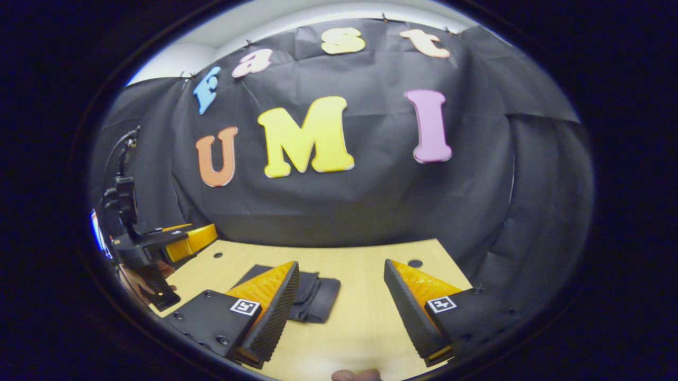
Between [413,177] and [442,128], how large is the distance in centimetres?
25.5

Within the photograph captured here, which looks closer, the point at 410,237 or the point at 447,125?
the point at 447,125

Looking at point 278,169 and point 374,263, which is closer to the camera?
point 374,263

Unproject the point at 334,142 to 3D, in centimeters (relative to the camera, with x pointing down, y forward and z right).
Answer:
(-21.7, 59.1, -2.1)

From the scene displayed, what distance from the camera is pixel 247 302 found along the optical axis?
6.5cm

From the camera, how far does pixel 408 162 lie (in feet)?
1.91

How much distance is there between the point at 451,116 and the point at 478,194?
0.41 metres

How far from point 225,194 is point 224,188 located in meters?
0.03

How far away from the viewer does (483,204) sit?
584mm

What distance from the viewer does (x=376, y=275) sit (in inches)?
19.84

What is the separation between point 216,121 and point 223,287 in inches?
32.20

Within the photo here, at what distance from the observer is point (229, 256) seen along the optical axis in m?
0.64

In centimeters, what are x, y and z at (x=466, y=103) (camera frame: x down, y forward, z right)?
(-47.0, 49.5, 57.5)

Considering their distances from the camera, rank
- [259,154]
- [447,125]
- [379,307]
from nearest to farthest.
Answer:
[379,307]
[447,125]
[259,154]

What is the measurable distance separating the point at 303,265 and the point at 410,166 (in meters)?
0.59

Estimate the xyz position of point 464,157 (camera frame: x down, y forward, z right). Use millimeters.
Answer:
(-181, 560, 527)

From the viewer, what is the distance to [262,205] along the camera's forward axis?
68.3cm

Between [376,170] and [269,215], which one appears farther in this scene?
[269,215]

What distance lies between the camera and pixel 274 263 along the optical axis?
0.61m

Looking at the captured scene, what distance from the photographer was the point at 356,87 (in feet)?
1.78

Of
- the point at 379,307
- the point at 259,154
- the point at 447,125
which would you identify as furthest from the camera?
the point at 259,154

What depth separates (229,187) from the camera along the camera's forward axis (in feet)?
2.16

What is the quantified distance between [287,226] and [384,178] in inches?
18.32
